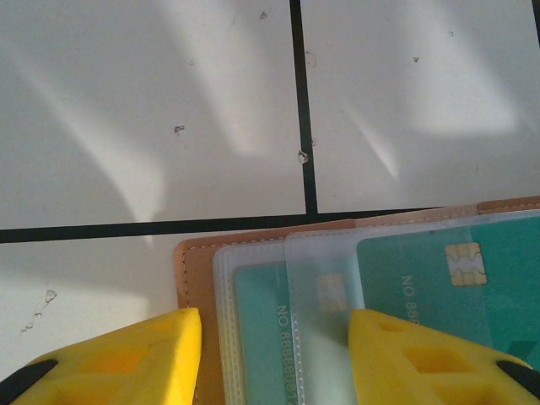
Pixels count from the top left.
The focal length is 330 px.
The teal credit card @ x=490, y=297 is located 6.3 centimeters from the end effector's fingertips.
